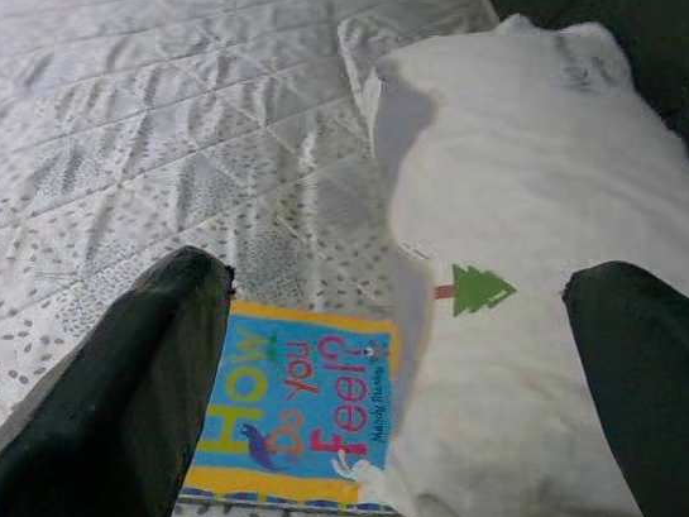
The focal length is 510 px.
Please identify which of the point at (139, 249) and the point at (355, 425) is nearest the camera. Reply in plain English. The point at (355, 425), I think.
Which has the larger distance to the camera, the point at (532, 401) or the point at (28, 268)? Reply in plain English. the point at (28, 268)
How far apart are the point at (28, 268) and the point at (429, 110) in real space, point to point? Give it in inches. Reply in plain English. I get 15.6 inches.
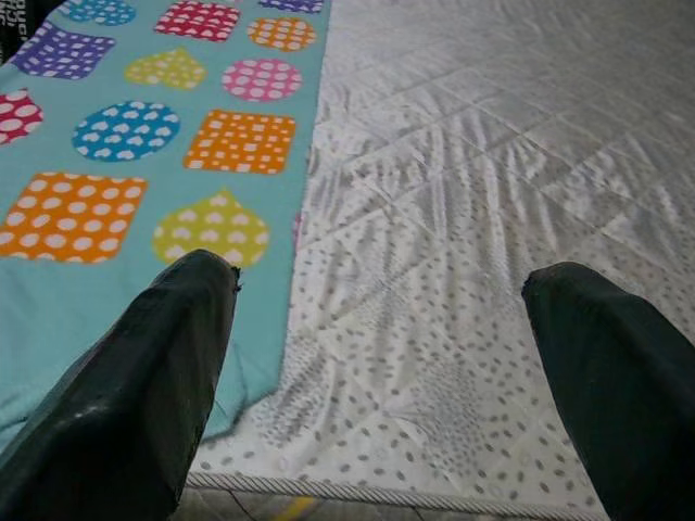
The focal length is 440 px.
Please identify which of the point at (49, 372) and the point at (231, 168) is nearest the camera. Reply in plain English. The point at (49, 372), I think.
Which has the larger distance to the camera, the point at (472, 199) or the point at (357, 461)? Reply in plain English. the point at (472, 199)
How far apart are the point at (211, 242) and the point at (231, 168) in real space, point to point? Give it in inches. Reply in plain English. I get 5.1 inches.
